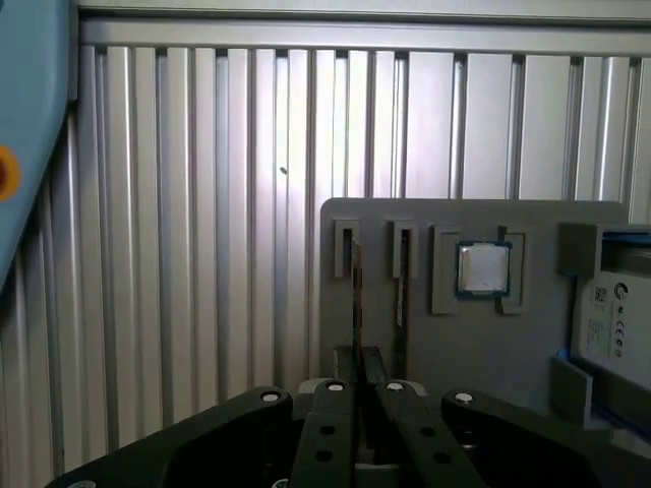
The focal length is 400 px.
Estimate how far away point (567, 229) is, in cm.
25.9
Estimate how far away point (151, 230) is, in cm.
27.3
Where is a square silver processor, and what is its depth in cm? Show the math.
Pixel: (482, 259)
Endpoints: (483, 243), (483, 293)
Size in pixels = 293 - 243 = 50 px
Physical size ≈ 3.3 cm
Distance = focal length * physical size / size in pixels = 400 * 3.3 / 50 = 26.4 cm
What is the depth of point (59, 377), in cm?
28.4
